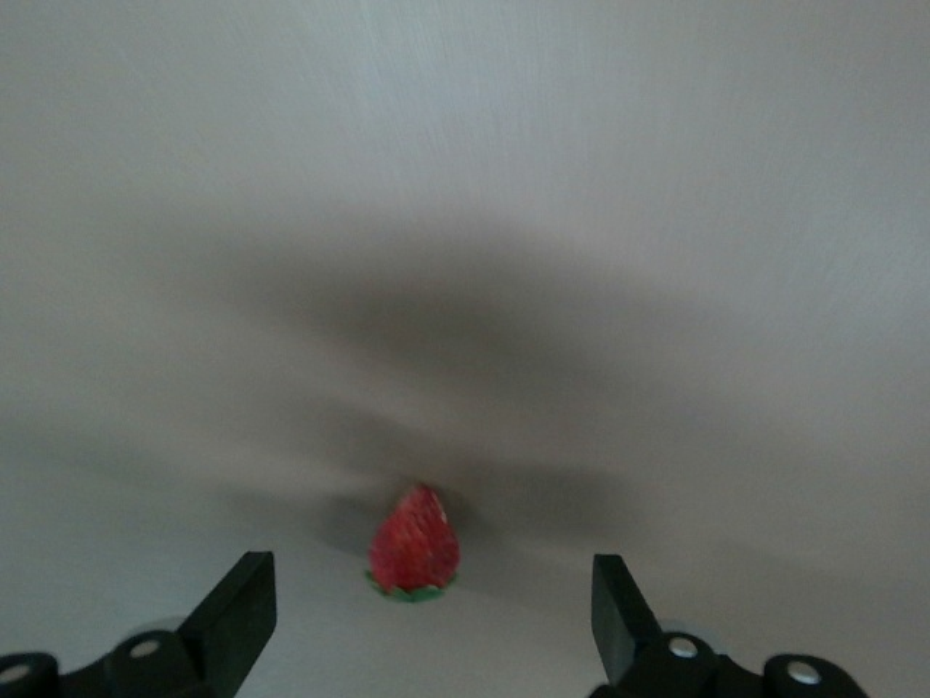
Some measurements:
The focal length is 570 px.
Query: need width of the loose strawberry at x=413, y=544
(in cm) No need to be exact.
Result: The loose strawberry at x=413, y=544: about 3 cm.
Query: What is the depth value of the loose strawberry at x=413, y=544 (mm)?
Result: That's 183 mm.
